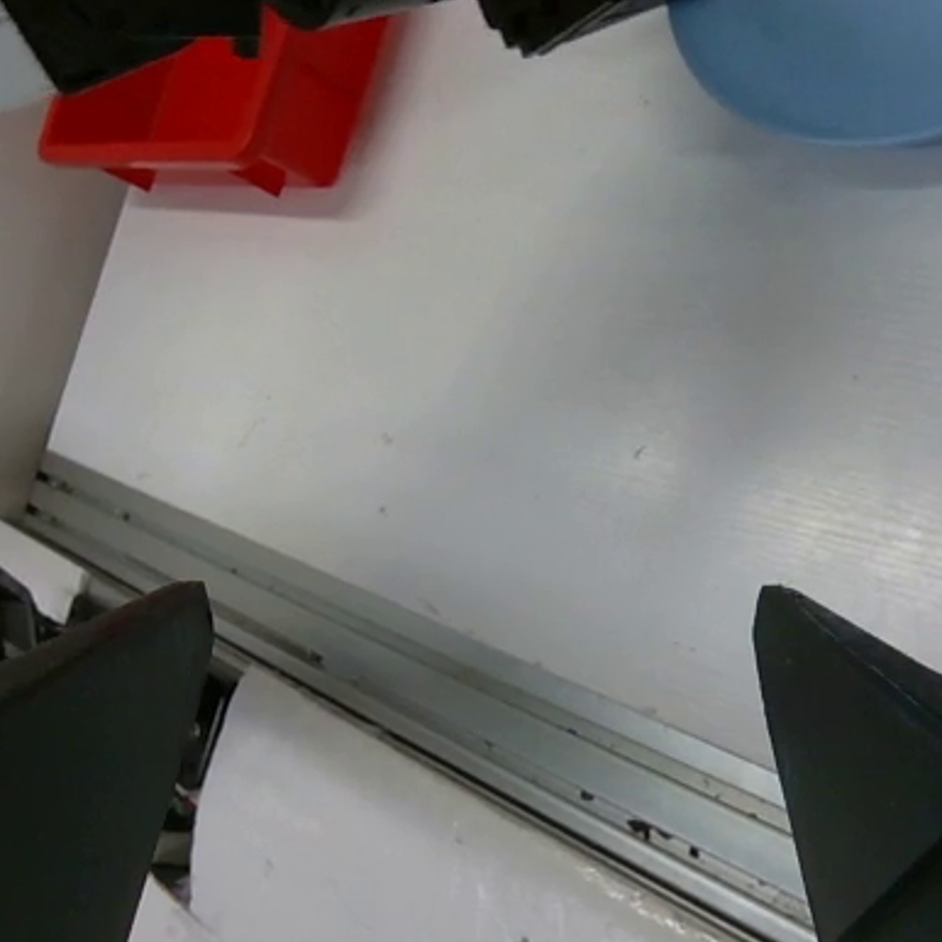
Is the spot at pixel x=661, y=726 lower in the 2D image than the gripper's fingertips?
Yes.
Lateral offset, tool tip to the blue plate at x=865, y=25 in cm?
Probably 15.1 cm right.
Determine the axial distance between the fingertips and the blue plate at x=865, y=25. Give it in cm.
I'd say 32.5 cm.
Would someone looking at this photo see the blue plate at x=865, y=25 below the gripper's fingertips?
No.
